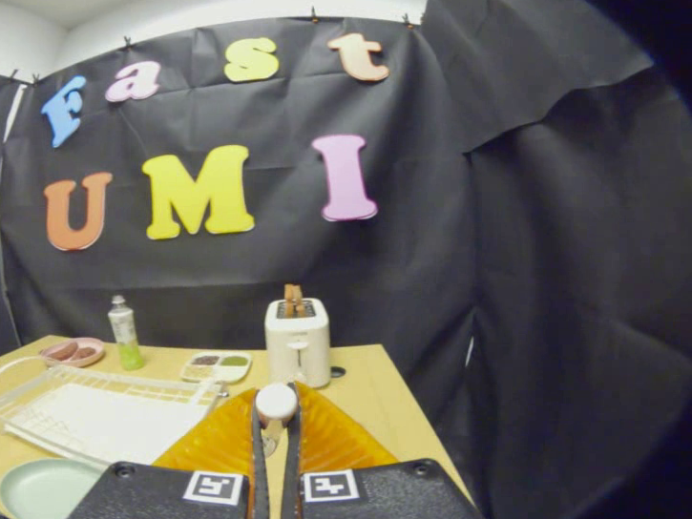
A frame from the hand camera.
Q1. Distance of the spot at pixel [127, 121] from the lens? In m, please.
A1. That's 0.748 meters.

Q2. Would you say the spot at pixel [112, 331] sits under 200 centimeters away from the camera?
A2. Yes

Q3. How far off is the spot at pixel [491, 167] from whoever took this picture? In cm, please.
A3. About 82.9 centimeters.

